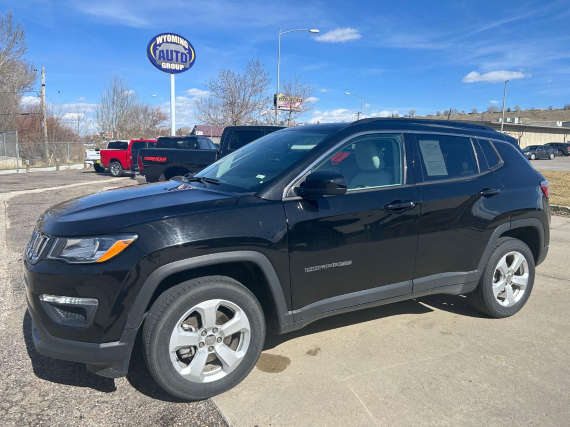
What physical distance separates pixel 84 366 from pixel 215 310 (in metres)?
1.28

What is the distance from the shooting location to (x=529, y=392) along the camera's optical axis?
2900mm

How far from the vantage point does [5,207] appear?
10.0 meters

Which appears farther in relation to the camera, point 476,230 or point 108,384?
point 476,230

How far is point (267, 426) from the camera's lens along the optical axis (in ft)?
8.22

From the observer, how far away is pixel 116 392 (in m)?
2.83

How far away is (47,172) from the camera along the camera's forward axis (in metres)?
24.6

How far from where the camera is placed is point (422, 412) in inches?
105

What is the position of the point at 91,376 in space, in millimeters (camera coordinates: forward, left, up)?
(3014, 1402, -1181)

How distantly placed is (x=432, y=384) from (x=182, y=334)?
5.91ft

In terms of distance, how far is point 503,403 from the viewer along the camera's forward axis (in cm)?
278

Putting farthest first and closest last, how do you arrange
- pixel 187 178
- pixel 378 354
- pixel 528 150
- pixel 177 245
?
1. pixel 528 150
2. pixel 187 178
3. pixel 378 354
4. pixel 177 245

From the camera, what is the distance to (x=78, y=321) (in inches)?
96.9

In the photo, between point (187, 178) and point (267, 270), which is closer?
point (267, 270)

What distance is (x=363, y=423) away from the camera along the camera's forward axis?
2551mm

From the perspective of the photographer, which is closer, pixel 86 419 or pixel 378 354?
pixel 86 419

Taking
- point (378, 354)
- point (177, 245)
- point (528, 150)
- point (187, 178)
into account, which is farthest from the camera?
point (528, 150)

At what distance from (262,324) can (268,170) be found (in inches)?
46.8

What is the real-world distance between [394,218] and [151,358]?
202 cm

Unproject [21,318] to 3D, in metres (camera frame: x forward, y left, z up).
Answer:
(3.91, 2.48, -0.99)

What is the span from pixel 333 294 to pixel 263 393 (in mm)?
854

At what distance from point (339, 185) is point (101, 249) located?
5.20 ft

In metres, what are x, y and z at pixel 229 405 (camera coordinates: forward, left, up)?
(2.71, 0.36, -1.25)
